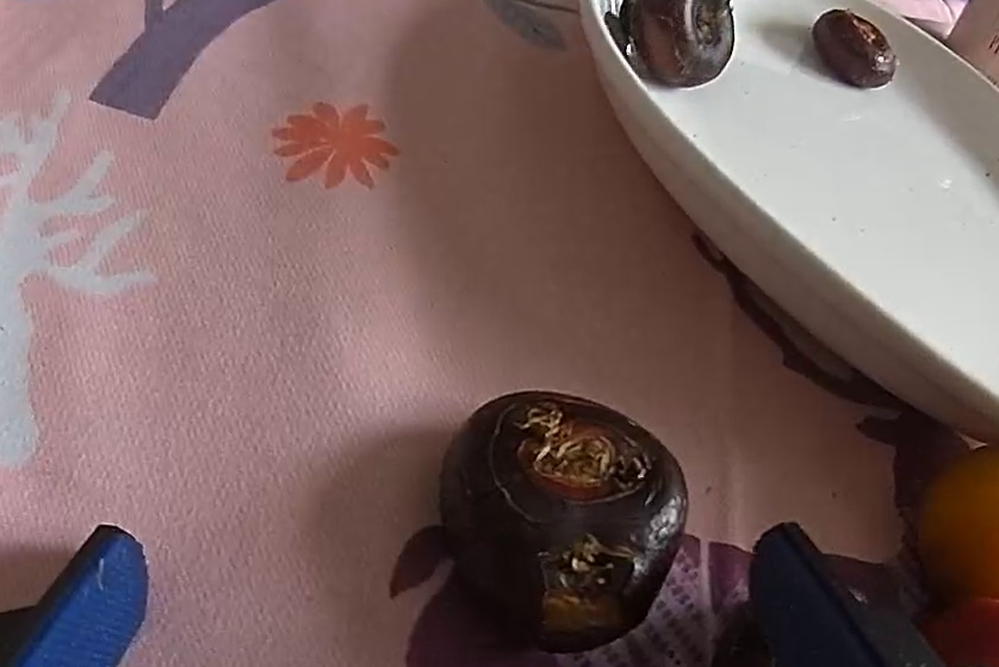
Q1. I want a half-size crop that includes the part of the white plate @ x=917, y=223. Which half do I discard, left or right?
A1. left

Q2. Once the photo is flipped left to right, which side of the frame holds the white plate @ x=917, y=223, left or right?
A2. left

